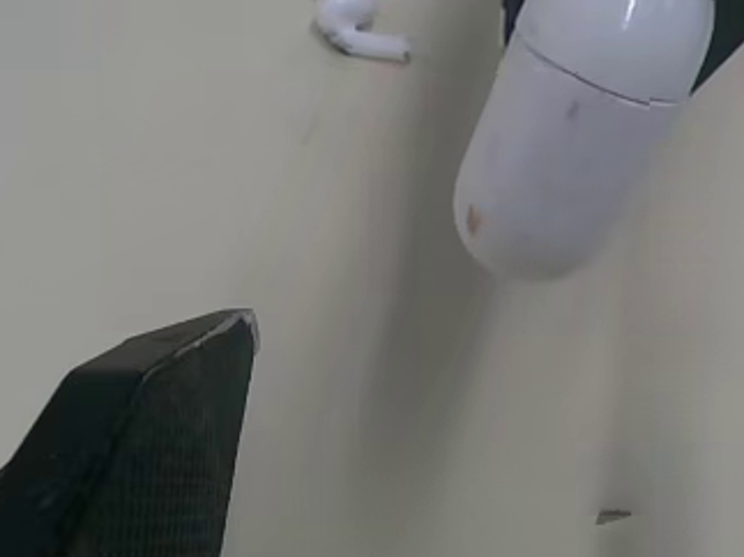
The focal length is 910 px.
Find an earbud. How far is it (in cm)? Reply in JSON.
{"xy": [362, 26], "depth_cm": 25.8}
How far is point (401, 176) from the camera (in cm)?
22.7
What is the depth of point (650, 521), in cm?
17.8
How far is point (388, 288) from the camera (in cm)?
20.7
